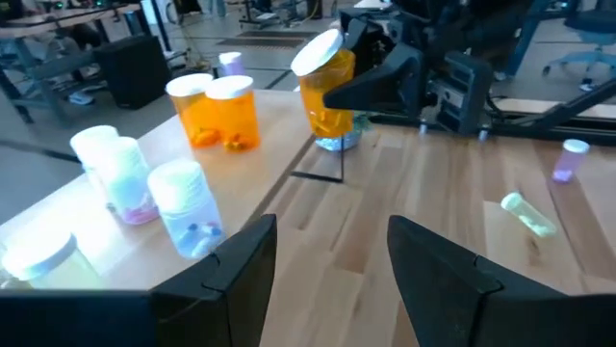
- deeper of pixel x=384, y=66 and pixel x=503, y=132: Pixel x=503, y=132.
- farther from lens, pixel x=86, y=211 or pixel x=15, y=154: Pixel x=15, y=154.
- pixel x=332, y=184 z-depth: 50.1 centimetres.
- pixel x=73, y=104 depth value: 333.7 centimetres.
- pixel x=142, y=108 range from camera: 313.2 centimetres.
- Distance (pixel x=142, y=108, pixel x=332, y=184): 322.2 centimetres.
